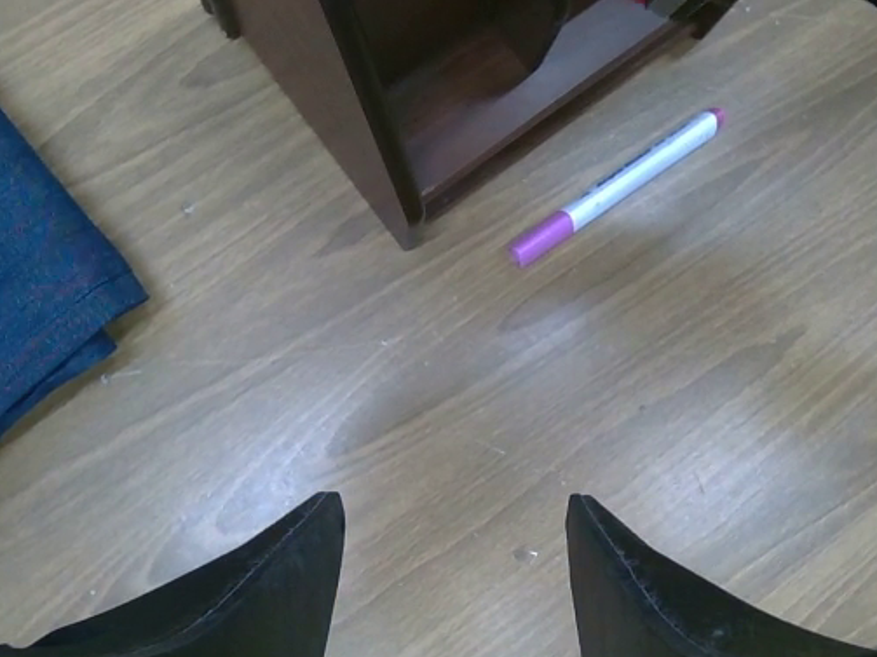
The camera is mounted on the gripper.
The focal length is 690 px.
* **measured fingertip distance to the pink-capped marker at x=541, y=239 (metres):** 0.191
